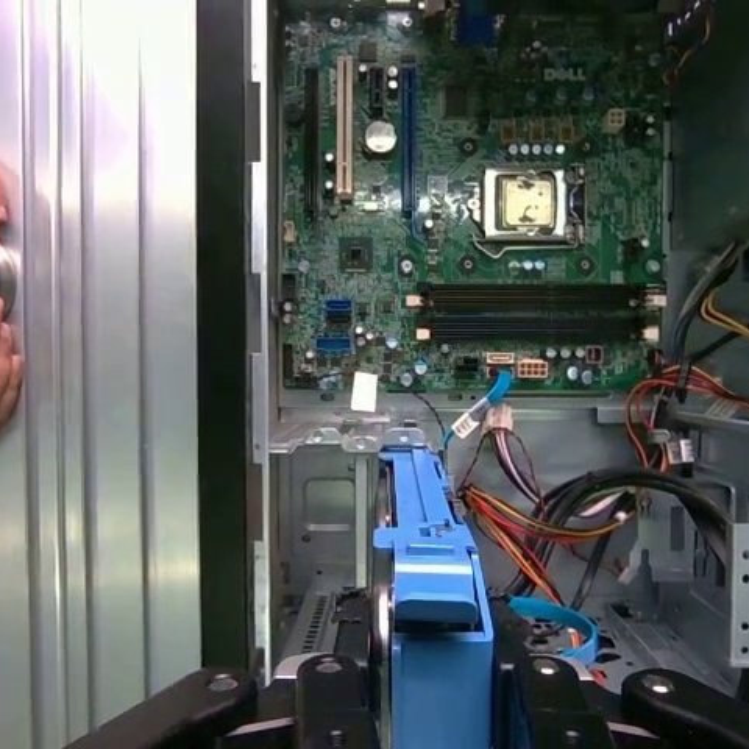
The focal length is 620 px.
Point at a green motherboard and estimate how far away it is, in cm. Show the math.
Location: (473, 191)
Edge pixels: (469, 389), (474, 41)
Span in pixels = sqrt((474 - 469)^2 + (389 - 41)^2) = 348 px
Real span: about 22.3 cm
Distance = focal length * real span / span in pixels = 620 * 22.3 / 348 = 39.7 cm
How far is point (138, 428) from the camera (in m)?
0.419
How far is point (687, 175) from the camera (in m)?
0.384
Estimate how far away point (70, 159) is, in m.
0.415
